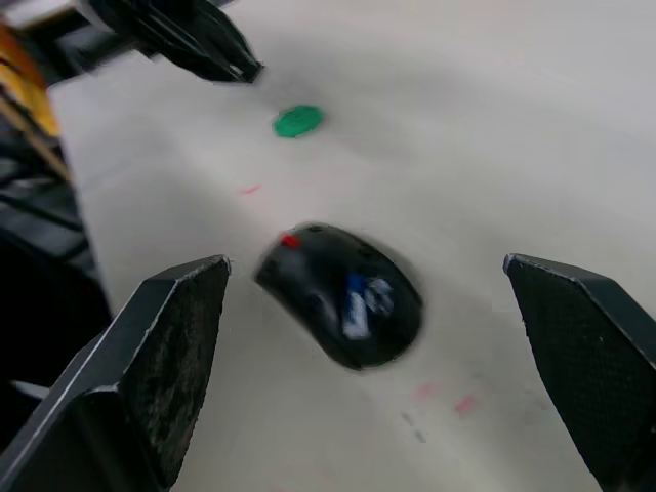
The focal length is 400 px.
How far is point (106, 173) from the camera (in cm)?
41.1
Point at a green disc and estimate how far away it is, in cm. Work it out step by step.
Position in the image: (299, 120)
Edge pixels: (274, 131), (320, 111)
Apparent size = √((320 − 274)² + (131 − 111)²) = 50 px
Real size ≈ 4.6 cm
Distance = focal length × real size / apparent size = 400 × 4.6 / 50 = 36.8 cm
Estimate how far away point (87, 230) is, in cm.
35.5
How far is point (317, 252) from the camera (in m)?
0.23
